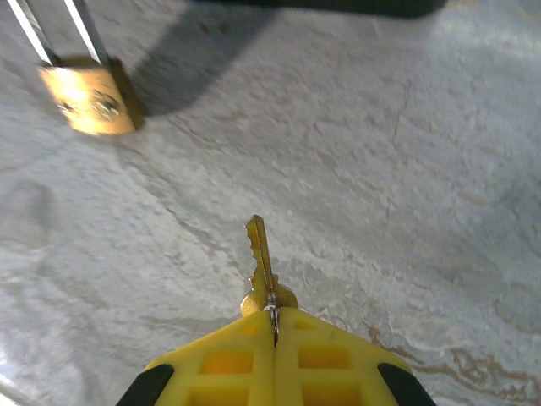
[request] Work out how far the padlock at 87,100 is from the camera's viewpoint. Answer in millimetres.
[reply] Close to 114 millimetres.
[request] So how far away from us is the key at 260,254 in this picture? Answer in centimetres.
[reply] 11.9 centimetres or so.
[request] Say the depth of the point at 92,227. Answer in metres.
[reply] Approximately 0.135 metres.
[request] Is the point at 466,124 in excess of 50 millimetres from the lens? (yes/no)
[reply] yes
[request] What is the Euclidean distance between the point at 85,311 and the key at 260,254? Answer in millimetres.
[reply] It's about 78 millimetres.
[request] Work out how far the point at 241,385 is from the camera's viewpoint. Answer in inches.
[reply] The depth is 2.3 inches.
